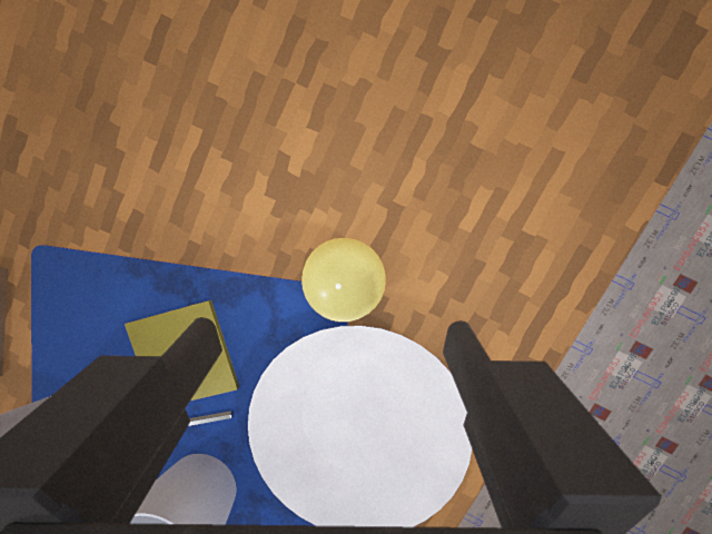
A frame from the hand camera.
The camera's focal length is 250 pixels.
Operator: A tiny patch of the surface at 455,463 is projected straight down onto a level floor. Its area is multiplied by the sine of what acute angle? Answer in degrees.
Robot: 60
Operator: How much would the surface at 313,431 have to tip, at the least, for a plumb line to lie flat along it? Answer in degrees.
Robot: 90
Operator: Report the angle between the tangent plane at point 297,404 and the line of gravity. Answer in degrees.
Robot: 66
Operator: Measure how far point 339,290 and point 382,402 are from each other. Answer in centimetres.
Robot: 11.8
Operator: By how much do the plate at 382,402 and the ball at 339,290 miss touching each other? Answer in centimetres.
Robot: 0.8
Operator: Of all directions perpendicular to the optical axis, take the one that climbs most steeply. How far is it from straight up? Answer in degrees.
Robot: 83
